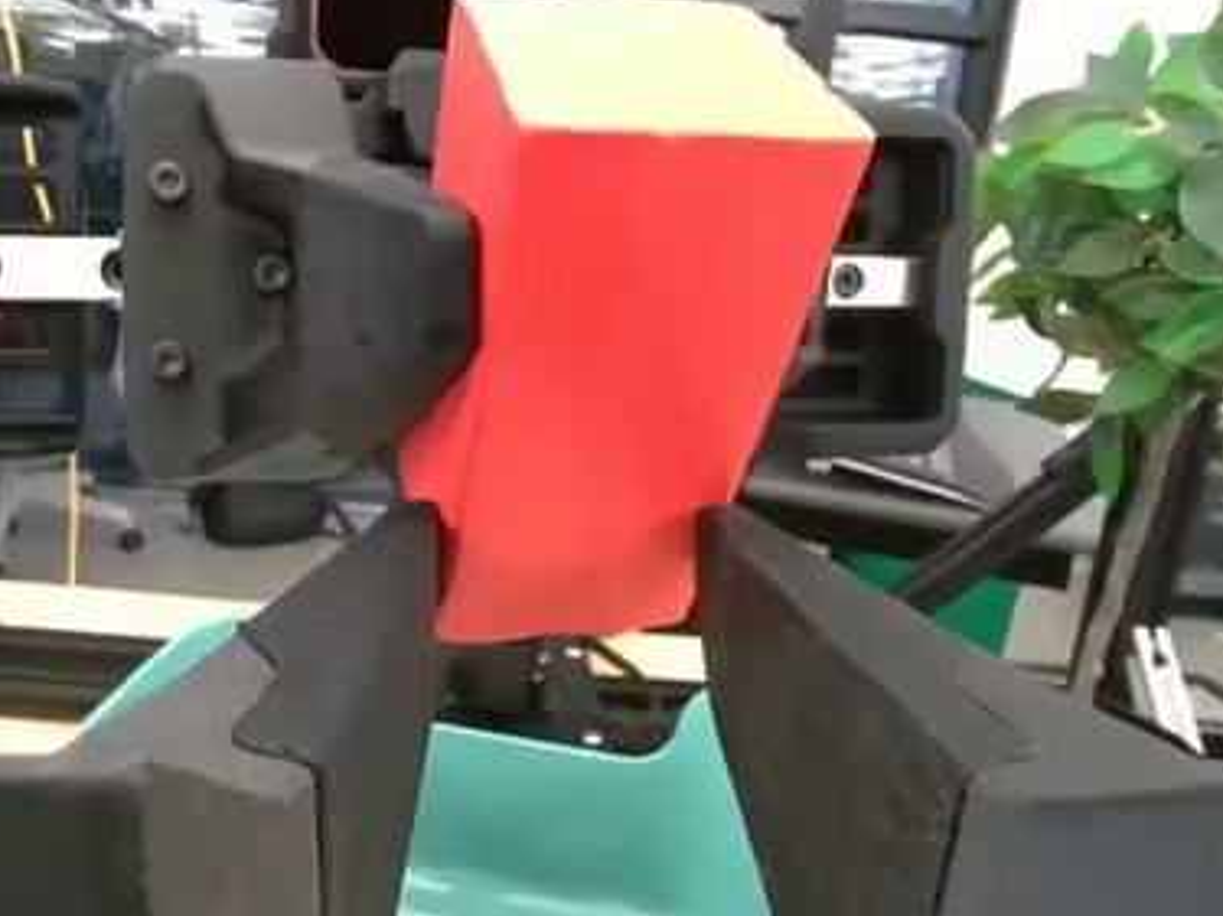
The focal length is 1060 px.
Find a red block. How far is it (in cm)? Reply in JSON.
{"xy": [650, 145], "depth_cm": 8.4}
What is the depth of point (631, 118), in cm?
8.4
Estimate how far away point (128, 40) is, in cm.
332.7
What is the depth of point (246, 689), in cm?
6.6
